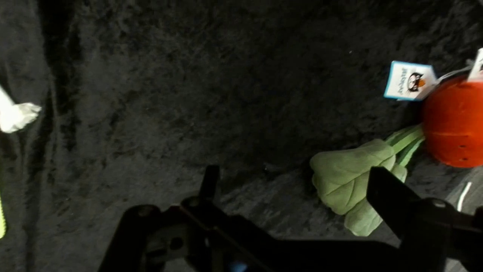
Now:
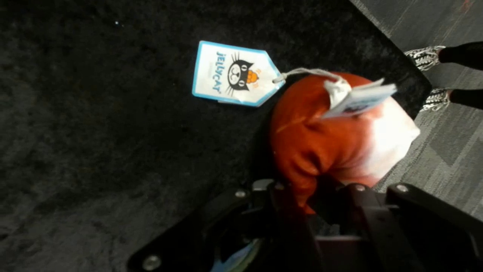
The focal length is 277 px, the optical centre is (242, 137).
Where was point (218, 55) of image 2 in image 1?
[402, 70]
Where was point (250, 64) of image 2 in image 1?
[421, 75]
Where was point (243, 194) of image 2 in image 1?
on the gripper
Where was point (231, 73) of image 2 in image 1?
[410, 81]
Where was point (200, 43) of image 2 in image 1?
[392, 62]
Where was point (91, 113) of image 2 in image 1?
[327, 107]
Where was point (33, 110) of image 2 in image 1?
[300, 106]
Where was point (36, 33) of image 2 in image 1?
[308, 61]
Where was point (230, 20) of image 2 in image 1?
[415, 46]
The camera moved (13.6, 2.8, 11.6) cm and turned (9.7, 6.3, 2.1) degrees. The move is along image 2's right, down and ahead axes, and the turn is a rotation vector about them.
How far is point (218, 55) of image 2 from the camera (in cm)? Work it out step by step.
In image 1: (402, 70)
Lens distortion: small
With the camera's turn undone = (402, 70) rotated by (-9.7, -6.3, -2.1) degrees = (359, 116)
Shift in x = 359 - 218 = 141 px
Pixels from centre = 359 - 242 = 117 px
Depth = (focal length * move right - pixels from centre * move ahead) / shift = (277 * 13.6 - 117 * 11.6) / 141 = (3767.2 - 1357.2) / 141 = 2410 / 141 = 17.1 cm
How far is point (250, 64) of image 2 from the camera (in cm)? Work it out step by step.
In image 1: (421, 75)
Lens distortion: small
With the camera's turn undone = (421, 75) rotated by (-9.7, -6.3, -2.1) degrees = (376, 120)
Shift in x = 376 - 250 = 126 px
Pixels from centre = 376 - 242 = 134 px
Depth = (focal length * move right - pixels from centre * move ahead) / shift = (277 * 13.6 - 134 * 11.6) / 126 = (3767.2 - 1554.4) / 126 = 2212.8 / 126 = 17.6 cm
